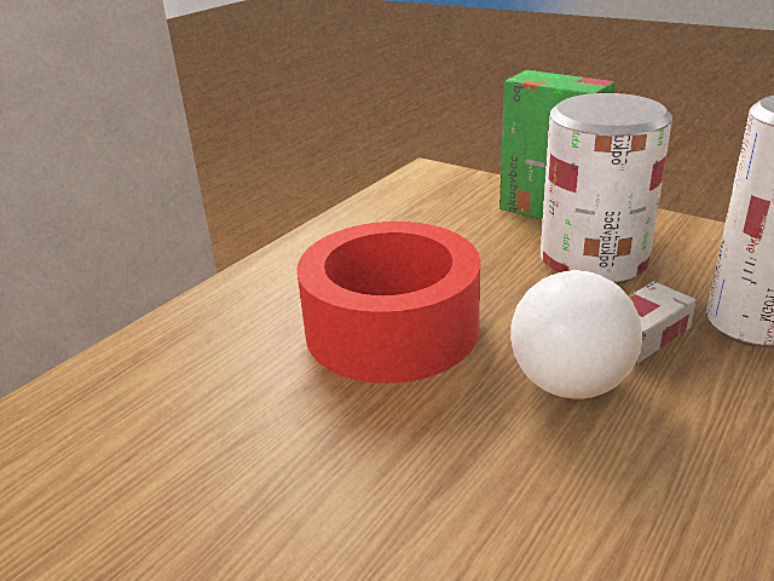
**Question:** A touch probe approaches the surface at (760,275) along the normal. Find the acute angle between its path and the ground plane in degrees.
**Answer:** 0 degrees.

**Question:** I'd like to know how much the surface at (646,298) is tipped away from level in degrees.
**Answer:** 0 degrees.

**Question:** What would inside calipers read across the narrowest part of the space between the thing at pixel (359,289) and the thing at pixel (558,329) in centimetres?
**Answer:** 2.8cm.

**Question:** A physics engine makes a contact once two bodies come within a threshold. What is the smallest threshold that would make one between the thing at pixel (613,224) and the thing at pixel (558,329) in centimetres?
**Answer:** 7.2cm.

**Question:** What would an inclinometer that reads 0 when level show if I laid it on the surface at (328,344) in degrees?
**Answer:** 90 degrees.

